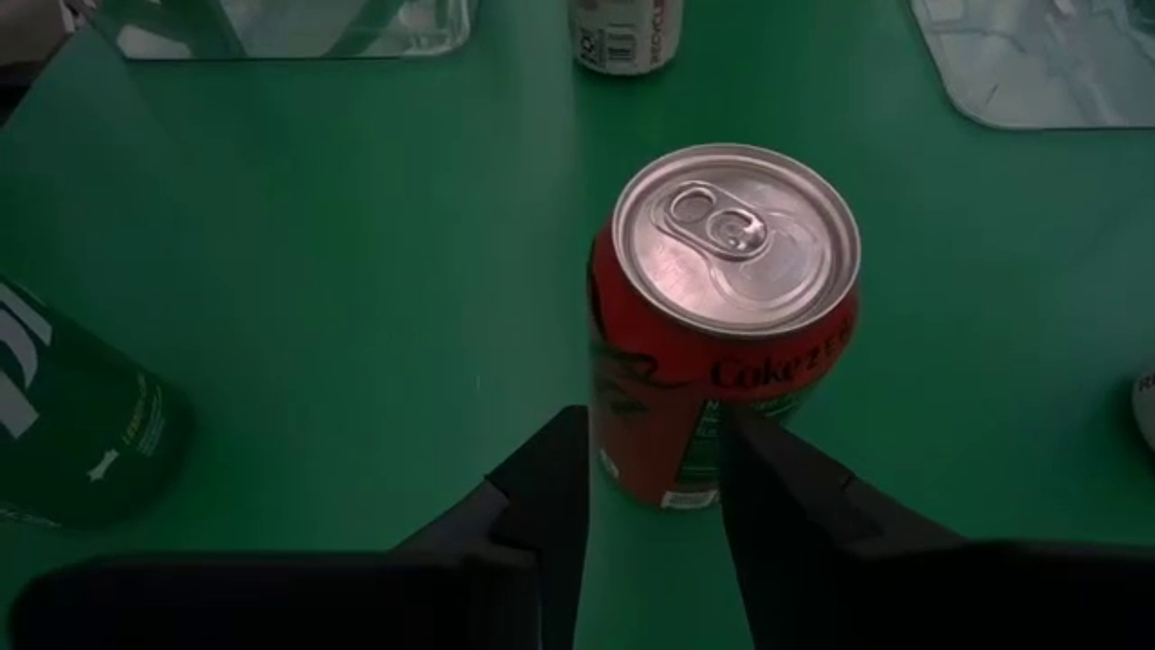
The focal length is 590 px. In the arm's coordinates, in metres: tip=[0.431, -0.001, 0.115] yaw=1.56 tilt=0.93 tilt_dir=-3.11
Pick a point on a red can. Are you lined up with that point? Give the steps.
Red can: pixel (722, 325)
Going straight down, the gripper lands at: (630, 557)
Offset right in the image ~ 0.017 m
Offset up in the image ~ 0.021 m
Image right, in the arm's axes = (cos(yaw), sin(yaw)) = (cos(1.56), sin(1.56)) = (0.011, 1.000)
Image up, in the arm's axes = (-sin(yaw), cos(yaw)) = (-1.000, 0.011)
Move = offset right * image right + offset up * image up = 0.017 * (0.011, 1.000) + 0.021 * (-1.000, 0.011) = (-0.021, 0.017) m
Target = tip + move = (0.431, -0.001) + (-0.021, 0.017) = (0.410, 0.016) m
Distance to move = sqrt((-0.021)**2 + 0.017**2) = 0.027 m
Lined up (within 0.02 m)? 0.027 >= 0.02, so no
